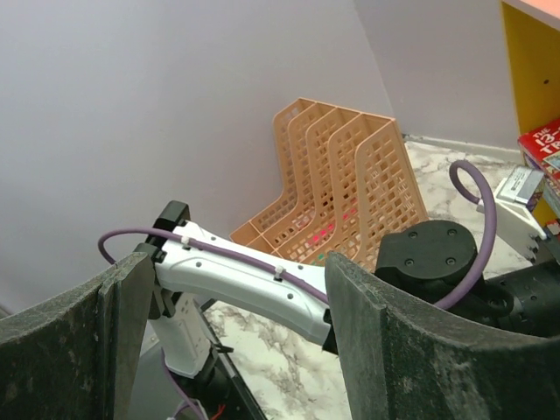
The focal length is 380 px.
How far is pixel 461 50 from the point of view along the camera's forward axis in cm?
79.5

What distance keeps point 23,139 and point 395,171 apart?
26.26 inches

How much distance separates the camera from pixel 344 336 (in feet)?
0.40

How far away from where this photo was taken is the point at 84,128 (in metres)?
0.71

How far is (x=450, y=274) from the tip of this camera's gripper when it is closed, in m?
0.17

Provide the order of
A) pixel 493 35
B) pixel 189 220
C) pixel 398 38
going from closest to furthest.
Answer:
1. pixel 189 220
2. pixel 493 35
3. pixel 398 38

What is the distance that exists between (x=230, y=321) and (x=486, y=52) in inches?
29.59

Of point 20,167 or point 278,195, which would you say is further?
point 278,195

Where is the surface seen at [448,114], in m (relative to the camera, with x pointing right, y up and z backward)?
(0.398, 0.228, -0.933)

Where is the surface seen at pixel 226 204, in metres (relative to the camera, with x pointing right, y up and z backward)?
(-0.131, 0.014, -0.908)

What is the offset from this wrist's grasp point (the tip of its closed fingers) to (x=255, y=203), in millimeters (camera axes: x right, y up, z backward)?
(-45, 36, -800)

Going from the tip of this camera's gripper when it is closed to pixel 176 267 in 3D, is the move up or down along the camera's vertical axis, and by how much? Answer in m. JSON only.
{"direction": "down", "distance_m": 0.035}

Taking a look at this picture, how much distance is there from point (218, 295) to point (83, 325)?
0.966 ft

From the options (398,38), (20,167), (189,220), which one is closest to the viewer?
(189,220)

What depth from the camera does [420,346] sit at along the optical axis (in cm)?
6.8

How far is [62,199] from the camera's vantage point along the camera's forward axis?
28.44 inches

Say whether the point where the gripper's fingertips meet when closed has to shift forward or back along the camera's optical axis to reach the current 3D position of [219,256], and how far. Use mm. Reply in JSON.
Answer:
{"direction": "forward", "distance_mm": 222}

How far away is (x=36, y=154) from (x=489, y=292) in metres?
0.74

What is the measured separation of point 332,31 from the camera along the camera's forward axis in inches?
36.05

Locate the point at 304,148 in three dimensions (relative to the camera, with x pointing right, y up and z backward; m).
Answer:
(0.052, 0.137, -0.855)

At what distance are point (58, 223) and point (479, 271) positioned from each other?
2.450 ft

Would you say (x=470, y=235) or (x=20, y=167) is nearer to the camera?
(x=470, y=235)

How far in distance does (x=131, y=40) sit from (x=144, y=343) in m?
0.68

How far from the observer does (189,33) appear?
754mm

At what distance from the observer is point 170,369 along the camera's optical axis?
0.60 m

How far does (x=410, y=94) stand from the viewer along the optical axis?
38.79 inches

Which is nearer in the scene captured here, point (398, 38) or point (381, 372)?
point (381, 372)
